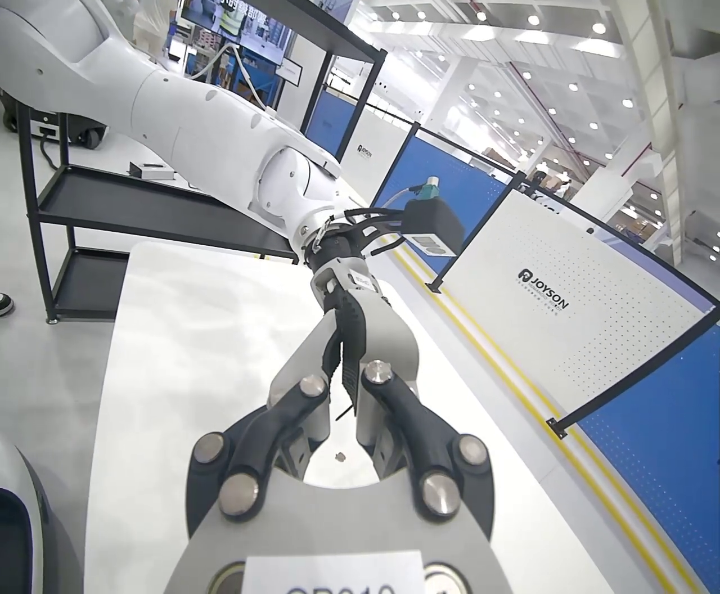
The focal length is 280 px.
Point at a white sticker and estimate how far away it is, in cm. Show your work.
Position in the image: (396, 572)
Edge pixels: (244, 572), (423, 572)
Size in pixels = 423 - 244 = 179 px
Physical size ≈ 3.3 cm
Distance = focal length · physical size / size in pixels = 280 · 3.3 / 179 = 5.2 cm
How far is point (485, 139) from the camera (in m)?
4.998
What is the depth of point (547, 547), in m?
0.352
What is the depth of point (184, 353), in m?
0.341
